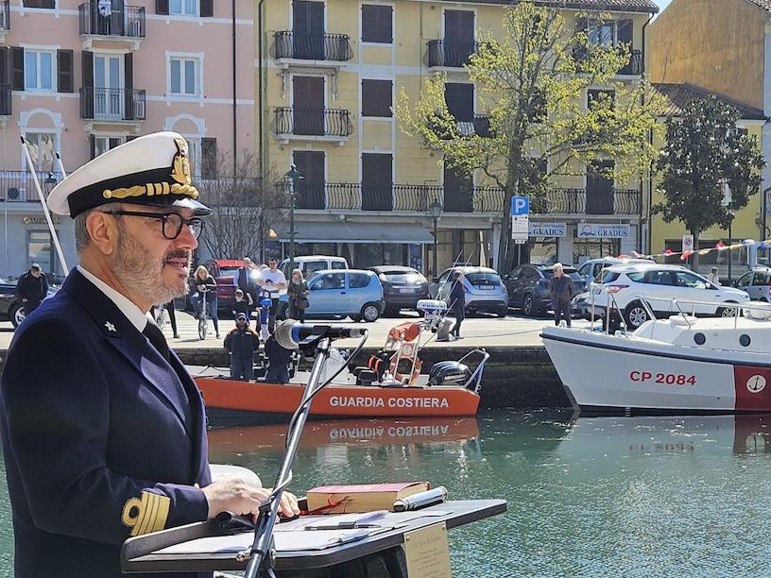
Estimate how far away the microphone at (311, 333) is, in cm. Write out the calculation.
Edge pixels: (275, 327), (366, 335)
Actual size across the view: about 19.3 cm
Apparent size = sqrt((366 - 275)^2 + (335 - 327)^2) = 91 px
Focal length: about 1480 px
Depth = focal length * actual size / apparent size = 1480 * 19.3 / 91 = 313.9 cm
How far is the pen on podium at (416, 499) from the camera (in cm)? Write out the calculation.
Edge pixels: (392, 509), (447, 492)
Actual size across the view: about 11.8 cm
Apparent size = sqrt((447 - 392)^2 + (509 - 492)^2) = 58 px
Depth = focal length * actual size / apparent size = 1480 * 11.8 / 58 = 301.1 cm
